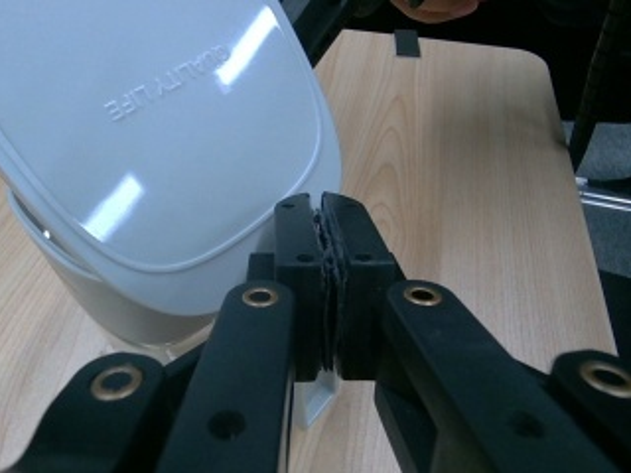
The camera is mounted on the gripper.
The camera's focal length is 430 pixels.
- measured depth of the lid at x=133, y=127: 9.9 centimeters.
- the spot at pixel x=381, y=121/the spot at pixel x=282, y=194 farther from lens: The spot at pixel x=381, y=121.
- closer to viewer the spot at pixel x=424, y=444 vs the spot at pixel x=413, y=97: The spot at pixel x=424, y=444.
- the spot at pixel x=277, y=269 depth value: 8.2 centimeters.
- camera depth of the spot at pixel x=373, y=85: 34.8 centimeters.
